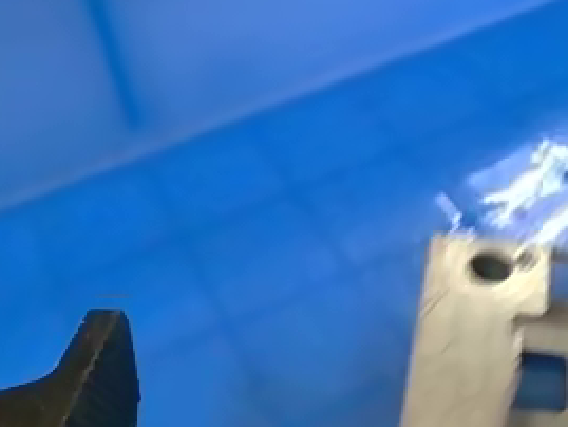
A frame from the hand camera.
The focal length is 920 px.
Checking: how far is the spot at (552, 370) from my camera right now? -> around 9.5 inches
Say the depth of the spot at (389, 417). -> around 9.7 inches
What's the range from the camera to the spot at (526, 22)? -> around 14.3 inches
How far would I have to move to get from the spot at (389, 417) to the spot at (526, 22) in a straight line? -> around 7.4 inches
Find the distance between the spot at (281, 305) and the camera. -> around 11.0 inches
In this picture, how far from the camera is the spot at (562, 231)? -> around 11.2 inches
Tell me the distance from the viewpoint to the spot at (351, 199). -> around 12.1 inches
